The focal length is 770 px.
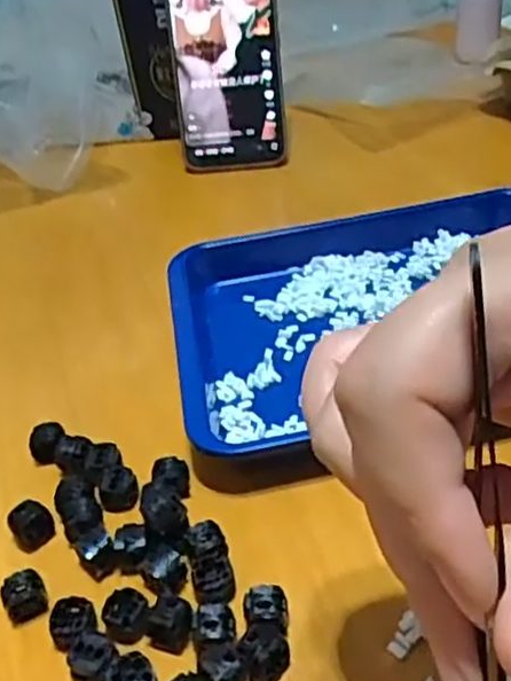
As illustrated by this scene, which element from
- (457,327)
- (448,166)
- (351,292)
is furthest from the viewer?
(448,166)

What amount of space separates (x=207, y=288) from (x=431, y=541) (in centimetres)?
30.6

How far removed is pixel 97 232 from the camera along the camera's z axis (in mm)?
509

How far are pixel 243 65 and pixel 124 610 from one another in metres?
0.38

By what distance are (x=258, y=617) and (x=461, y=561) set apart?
146 millimetres

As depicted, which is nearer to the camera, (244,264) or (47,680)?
(47,680)

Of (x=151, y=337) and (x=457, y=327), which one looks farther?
(x=151, y=337)

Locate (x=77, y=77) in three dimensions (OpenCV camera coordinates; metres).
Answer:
(-0.134, -0.198, 0.575)

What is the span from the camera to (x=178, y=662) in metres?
0.27

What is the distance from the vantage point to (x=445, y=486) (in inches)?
5.40

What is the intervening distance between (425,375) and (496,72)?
49.1 centimetres

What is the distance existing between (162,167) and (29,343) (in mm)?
197

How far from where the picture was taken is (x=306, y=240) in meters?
0.44

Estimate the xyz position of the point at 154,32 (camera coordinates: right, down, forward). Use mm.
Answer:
(-74, -223, 552)

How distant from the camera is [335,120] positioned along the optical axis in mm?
601

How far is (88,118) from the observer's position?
0.59 meters

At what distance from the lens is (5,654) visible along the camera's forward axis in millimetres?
283

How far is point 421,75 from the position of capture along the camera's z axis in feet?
2.19

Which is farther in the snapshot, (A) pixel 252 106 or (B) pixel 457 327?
(A) pixel 252 106

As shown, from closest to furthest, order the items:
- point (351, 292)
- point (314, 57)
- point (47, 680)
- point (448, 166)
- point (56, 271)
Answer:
1. point (47, 680)
2. point (351, 292)
3. point (56, 271)
4. point (448, 166)
5. point (314, 57)

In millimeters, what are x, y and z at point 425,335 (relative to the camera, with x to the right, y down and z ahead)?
(30, -1, 137)

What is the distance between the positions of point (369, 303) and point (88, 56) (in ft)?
1.01

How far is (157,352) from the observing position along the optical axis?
1.355 ft
